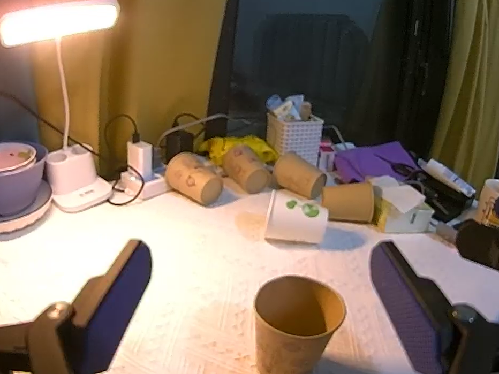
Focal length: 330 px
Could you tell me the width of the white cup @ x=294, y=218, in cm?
about 8.4 cm
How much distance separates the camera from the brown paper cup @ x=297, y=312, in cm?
about 26.9 cm
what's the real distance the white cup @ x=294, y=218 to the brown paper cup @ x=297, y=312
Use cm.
about 17.5 cm
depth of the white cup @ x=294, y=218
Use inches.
about 17.1 in
